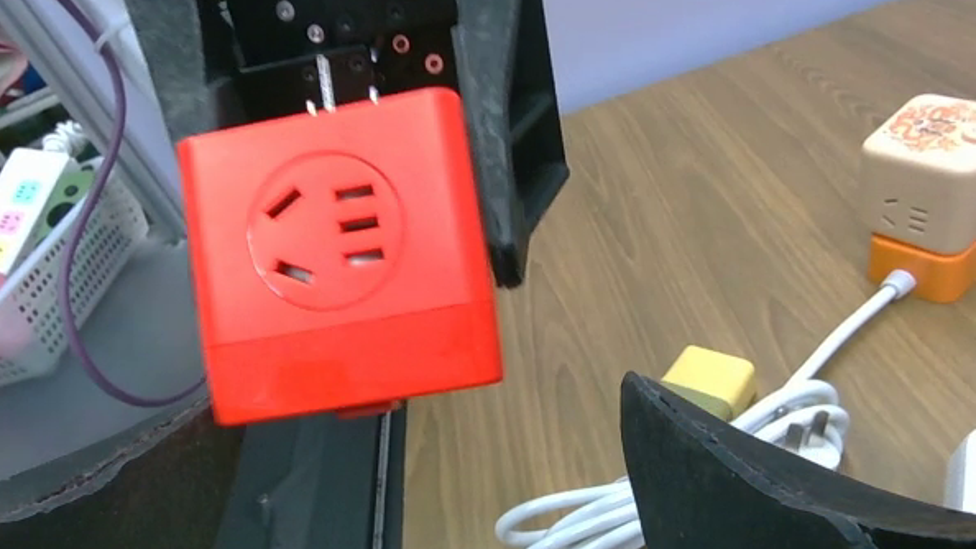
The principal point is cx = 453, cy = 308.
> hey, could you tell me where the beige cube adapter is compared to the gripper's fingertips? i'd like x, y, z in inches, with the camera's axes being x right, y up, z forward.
(9.2, 3.6, 6.6)
